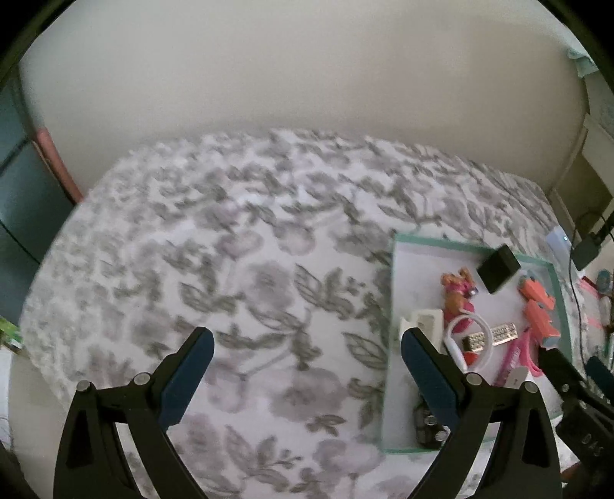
Tell me if pixel x=246, y=453 is beyond 7cm from the camera. Yes or no? Answer: Yes.
Could you figure out which of pixel x=174, y=85 and pixel x=169, y=380 is farther away? Answer: Pixel x=174, y=85.
what is distance between pixel x=169, y=380 and pixel x=302, y=406
Answer in cm. Answer: Roughly 16.7cm.
Compute the depth of pixel x=302, y=406 in camera coordinates. Answer in cm. Answer: Roughly 19.6cm.
